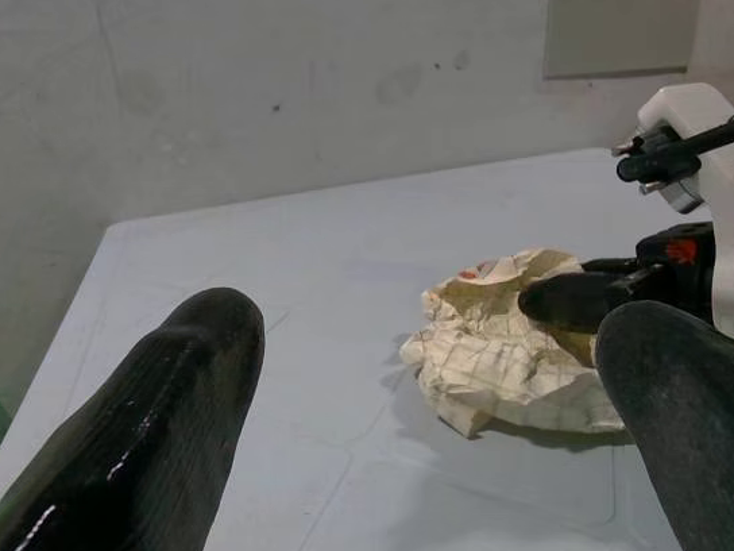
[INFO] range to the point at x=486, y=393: 10.0 in
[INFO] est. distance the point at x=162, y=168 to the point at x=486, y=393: 23.6 in
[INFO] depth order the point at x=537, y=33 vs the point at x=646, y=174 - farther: The point at x=537, y=33
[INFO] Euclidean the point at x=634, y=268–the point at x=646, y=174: 1.9 in
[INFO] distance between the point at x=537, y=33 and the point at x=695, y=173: 29.4 in
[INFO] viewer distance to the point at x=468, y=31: 32.7 in
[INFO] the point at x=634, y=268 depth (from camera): 9.2 in
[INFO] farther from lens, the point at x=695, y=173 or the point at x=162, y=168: The point at x=162, y=168
